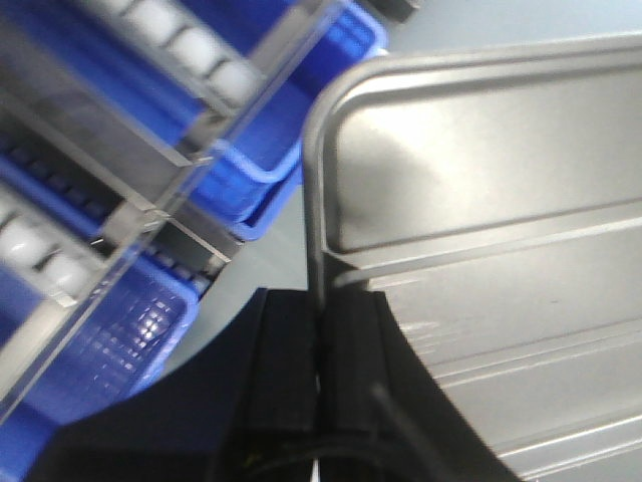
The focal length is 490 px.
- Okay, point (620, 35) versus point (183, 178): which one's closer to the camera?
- Point (620, 35), I think.
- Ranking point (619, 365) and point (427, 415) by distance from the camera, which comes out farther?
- Point (619, 365) is the more distant one.
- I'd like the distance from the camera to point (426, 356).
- Its depth is about 6.2 in.
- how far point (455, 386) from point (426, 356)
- It comes to 0.7 in.
